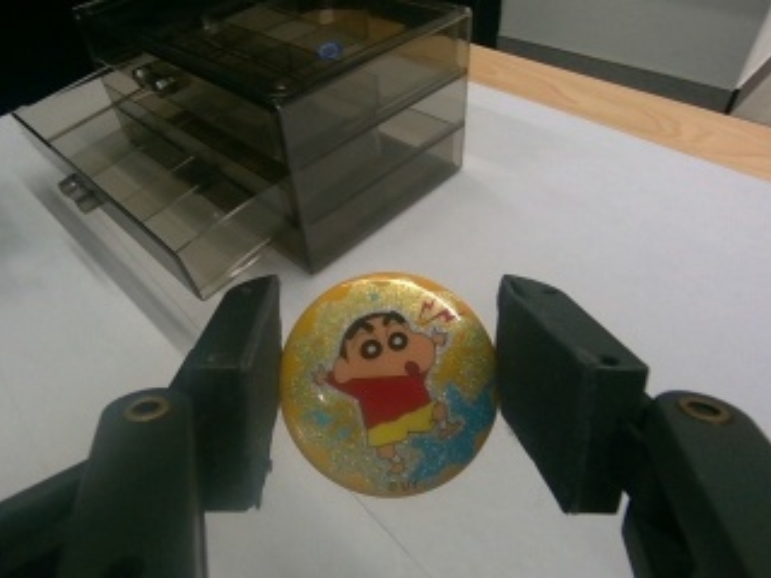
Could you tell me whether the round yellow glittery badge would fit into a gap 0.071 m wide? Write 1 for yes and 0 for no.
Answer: 1
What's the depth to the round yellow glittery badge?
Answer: 0.089 m
